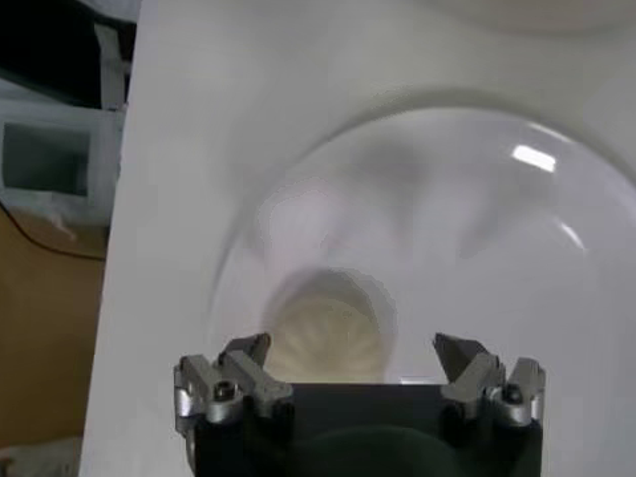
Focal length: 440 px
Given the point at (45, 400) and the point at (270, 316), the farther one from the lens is the point at (45, 400).
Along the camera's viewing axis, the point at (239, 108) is 31 cm out.
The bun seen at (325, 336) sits 30 cm from the camera.
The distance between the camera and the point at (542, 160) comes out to 28 cm.
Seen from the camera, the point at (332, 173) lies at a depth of 28 cm.
